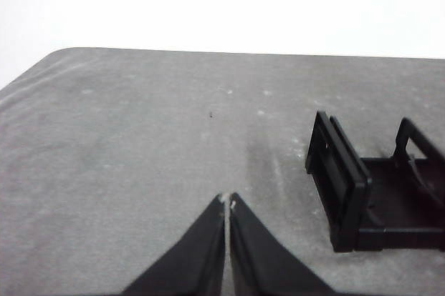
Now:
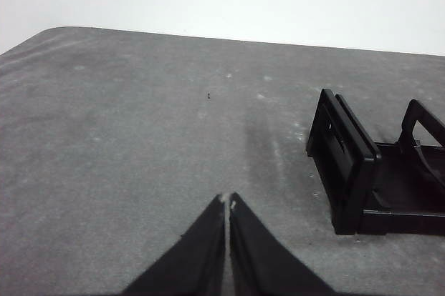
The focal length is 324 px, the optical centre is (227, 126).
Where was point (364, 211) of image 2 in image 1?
[359, 230]
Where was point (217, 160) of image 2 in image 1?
[220, 182]
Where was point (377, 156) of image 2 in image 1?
[368, 180]
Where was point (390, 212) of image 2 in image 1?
[384, 230]
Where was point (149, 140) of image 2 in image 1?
[155, 164]
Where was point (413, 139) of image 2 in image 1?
[406, 154]
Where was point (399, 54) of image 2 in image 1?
[397, 59]
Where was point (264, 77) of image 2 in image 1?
[264, 92]
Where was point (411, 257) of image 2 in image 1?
[406, 272]
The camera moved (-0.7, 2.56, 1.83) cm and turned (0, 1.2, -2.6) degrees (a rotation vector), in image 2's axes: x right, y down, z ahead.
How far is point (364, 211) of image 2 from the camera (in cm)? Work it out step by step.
Match in image 1: (359, 230)
Lens distortion: small
With the camera's turn undone = (359, 230) rotated by (0, -1.2, 2.6) degrees = (346, 235)
Shift in y = 235 - 211 = 24 px
Pixels from centre = 235 - 126 = 109 px
Depth = (focal length × move down - pixels from centre × move ahead) / shift = (324 × 2.56 - 109 × 1.83) / 24 = (829.44 - 199.47) / 24 = 629.97 / 24 = 26.2 cm
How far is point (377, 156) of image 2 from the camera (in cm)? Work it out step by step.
Match in image 1: (368, 180)
Lens distortion: small
With the camera's turn undone = (368, 180) rotated by (0, -1.2, 2.6) degrees = (357, 186)
Shift in y = 186 - 156 = 30 px
Pixels from centre = 186 - 126 = 60 px
Depth = (focal length × move down - pixels from centre × move ahead) / shift = (324 × 2.56 - 60 × 1.83) / 30 = (829.44 - 109.8) / 30 = 719.64 / 30 = 24.0 cm
